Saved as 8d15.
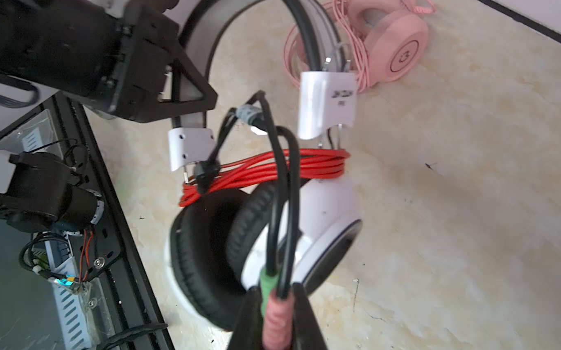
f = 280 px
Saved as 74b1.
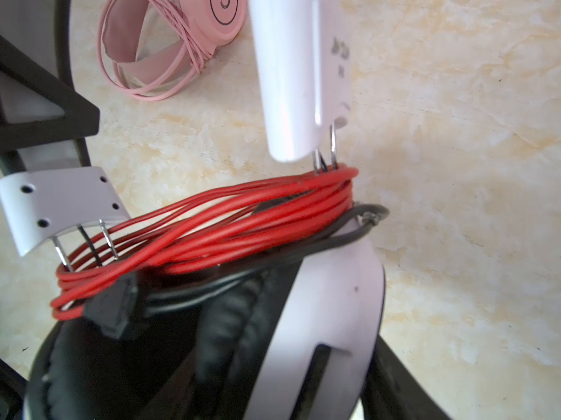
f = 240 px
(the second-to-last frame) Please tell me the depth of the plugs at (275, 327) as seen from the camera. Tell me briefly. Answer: I'd say 3 inches.
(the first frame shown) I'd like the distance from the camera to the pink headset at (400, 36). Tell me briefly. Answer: Around 14 inches.
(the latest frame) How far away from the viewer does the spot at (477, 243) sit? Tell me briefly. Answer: The spot at (477, 243) sits about 9 inches away.
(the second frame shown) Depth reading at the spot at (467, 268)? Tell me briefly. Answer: The depth is 9 inches.
